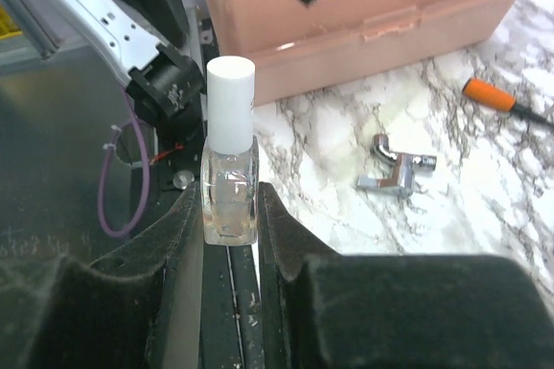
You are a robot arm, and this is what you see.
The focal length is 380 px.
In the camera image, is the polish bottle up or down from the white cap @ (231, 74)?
down

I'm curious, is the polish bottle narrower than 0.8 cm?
No

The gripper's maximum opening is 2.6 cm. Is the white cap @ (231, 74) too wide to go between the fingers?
No

